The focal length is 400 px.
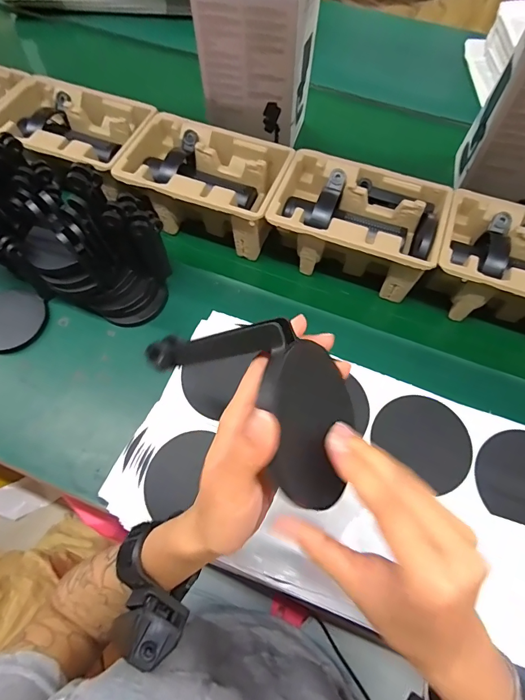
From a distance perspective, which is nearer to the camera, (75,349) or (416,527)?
(416,527)

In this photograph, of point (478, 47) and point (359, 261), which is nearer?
point (359, 261)

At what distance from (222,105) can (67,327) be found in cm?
44.3

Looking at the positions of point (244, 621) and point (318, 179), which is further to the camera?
point (318, 179)

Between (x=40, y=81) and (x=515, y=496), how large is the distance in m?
0.85

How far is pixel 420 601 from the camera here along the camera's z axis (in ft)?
0.60

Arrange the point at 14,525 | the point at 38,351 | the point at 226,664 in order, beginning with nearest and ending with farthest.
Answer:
the point at 226,664 < the point at 38,351 < the point at 14,525

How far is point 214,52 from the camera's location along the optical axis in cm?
58.6

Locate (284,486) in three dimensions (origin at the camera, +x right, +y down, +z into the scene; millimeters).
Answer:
(12, 76, 222)

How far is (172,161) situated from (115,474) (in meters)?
0.42

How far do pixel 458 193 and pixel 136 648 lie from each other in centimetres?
59.6

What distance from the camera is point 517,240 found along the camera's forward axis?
20.54 inches

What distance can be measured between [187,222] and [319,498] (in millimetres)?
517

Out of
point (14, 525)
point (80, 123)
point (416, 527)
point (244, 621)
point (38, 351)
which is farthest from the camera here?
point (14, 525)

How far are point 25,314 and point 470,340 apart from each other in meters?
0.65

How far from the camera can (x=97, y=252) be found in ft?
1.58

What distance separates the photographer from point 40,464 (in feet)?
1.59

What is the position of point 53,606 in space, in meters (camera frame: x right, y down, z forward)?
(-0.181, 0.223, 0.347)

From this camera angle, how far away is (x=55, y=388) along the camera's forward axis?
53.3 cm

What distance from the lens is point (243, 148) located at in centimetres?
59.8

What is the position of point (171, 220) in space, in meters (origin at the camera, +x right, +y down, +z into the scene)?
(-0.139, -0.198, 0.610)

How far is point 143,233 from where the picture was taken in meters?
0.48

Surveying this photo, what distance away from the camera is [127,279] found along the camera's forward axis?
20.93 inches
